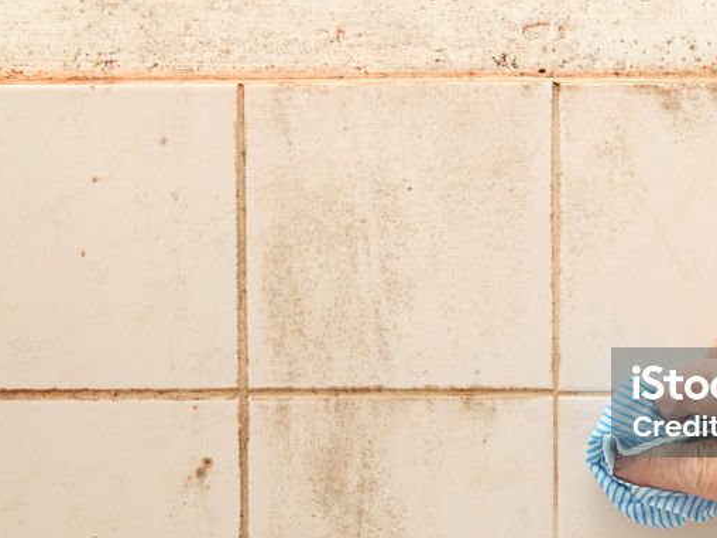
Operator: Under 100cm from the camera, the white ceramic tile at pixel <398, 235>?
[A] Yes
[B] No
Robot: [A] Yes
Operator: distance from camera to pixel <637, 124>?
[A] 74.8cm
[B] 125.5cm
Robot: [A] 74.8cm
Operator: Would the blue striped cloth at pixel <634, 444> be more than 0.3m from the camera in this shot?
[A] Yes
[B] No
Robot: [A] Yes
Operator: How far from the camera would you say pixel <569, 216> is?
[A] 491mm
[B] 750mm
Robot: [B] 750mm
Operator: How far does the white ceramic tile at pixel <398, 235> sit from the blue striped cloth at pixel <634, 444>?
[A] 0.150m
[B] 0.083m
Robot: [A] 0.150m
